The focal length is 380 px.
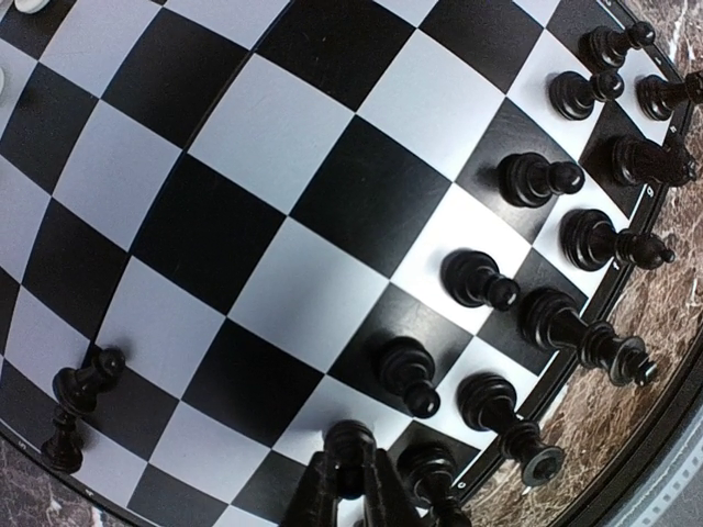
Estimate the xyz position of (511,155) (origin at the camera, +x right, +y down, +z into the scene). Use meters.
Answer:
(0.048, -0.031, 0.097)

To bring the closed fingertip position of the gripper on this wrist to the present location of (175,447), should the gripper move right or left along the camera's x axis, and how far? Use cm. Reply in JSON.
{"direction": "left", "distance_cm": 5.6}

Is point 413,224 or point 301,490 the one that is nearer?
point 301,490

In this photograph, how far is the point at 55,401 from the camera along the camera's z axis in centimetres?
9.7

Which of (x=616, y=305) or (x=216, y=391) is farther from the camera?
(x=616, y=305)

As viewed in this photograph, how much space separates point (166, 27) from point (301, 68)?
41 mm

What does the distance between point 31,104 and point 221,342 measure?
0.10 metres

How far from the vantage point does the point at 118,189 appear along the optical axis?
89 millimetres

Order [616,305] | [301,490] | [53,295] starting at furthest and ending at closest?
[616,305] → [53,295] → [301,490]

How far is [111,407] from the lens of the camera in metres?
0.10

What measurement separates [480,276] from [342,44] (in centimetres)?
7.0

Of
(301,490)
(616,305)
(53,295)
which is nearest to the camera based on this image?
(301,490)

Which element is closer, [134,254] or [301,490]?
[301,490]

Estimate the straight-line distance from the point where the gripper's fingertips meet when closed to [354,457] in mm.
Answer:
5

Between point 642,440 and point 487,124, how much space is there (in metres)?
0.19

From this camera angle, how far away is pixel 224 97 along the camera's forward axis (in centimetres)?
8.8

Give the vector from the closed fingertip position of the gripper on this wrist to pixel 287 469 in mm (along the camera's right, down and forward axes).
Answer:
(-20, 11, 15)

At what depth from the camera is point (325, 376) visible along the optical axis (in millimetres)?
103

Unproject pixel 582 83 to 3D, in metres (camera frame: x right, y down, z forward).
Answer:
(0.069, -0.052, 0.084)

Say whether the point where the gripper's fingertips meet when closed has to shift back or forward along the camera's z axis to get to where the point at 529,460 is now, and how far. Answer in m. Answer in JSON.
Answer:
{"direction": "back", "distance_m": 0.020}

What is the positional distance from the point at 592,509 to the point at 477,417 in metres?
0.15

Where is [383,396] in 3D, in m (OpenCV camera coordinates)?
(0.012, 0.039, 0.105)

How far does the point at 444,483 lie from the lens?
0.327 feet

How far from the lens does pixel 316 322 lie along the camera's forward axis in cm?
10.0

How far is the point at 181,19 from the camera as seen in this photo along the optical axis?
0.08 metres

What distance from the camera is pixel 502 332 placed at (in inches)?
4.15

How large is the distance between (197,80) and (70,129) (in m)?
0.04
